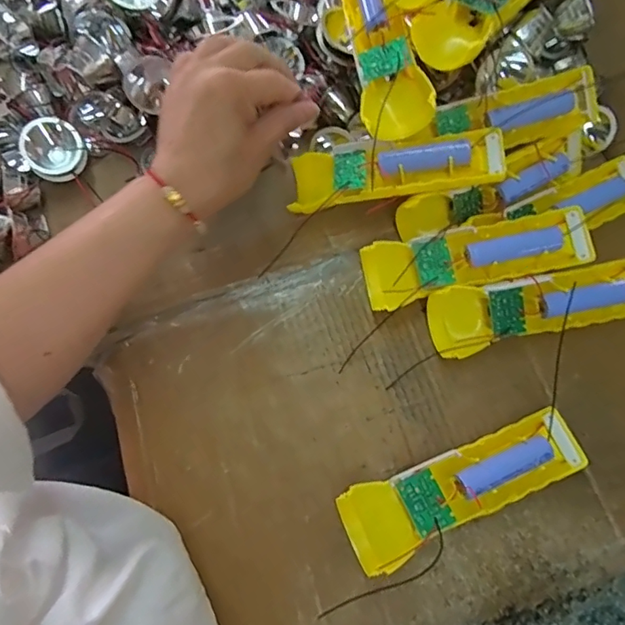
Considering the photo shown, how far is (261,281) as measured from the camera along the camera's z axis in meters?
0.38

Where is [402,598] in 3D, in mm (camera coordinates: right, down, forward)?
(56, 179, 306)

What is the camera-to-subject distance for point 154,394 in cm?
36.2

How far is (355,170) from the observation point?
37.1 centimetres

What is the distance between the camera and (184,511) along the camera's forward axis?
332 mm

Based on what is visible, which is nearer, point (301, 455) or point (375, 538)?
point (375, 538)

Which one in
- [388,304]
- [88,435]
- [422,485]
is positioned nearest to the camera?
[422,485]

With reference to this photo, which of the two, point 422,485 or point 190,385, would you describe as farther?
point 190,385

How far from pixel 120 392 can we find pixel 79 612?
0.18 metres

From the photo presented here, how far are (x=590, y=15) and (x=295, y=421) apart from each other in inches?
14.67

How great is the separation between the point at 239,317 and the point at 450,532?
212 mm

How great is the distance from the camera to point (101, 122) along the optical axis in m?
0.41

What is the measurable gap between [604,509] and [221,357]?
280mm

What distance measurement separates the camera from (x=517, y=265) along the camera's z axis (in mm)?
350

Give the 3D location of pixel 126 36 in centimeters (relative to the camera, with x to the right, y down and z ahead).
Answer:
(-14.6, -21.6, 38.3)

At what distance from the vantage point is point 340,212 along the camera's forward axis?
0.40 metres

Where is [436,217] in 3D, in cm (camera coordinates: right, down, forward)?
(9.2, -7.1, 36.4)

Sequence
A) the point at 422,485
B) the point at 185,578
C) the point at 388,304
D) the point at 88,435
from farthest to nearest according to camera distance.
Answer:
the point at 88,435, the point at 388,304, the point at 422,485, the point at 185,578

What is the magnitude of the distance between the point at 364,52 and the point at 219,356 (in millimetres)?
247

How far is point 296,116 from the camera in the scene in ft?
1.03

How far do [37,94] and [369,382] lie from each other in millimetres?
357

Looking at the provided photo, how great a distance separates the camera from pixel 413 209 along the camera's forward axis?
36.5cm

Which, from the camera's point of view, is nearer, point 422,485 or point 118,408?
point 422,485
